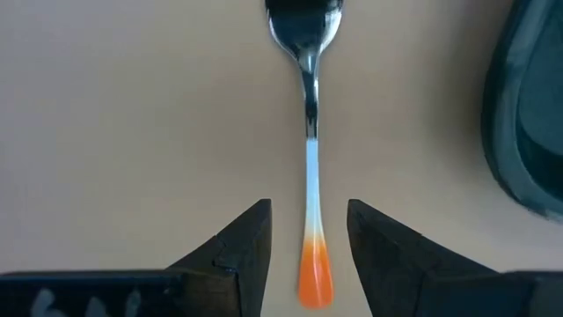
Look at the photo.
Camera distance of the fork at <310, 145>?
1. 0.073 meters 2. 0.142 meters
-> 2. 0.142 meters
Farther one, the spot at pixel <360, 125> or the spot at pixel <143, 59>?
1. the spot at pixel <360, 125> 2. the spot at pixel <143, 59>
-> 1. the spot at pixel <360, 125>
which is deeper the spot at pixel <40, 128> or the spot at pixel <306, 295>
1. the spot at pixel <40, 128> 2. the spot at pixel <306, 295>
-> 2. the spot at pixel <306, 295>
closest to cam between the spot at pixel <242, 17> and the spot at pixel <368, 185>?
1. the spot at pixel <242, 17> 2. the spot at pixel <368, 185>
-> 1. the spot at pixel <242, 17>
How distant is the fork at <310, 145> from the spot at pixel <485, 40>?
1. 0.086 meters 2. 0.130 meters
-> 1. 0.086 meters
